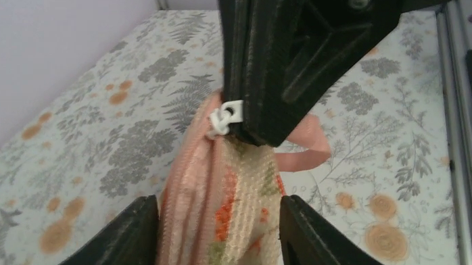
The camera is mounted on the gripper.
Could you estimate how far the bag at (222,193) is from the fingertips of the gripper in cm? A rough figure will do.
1

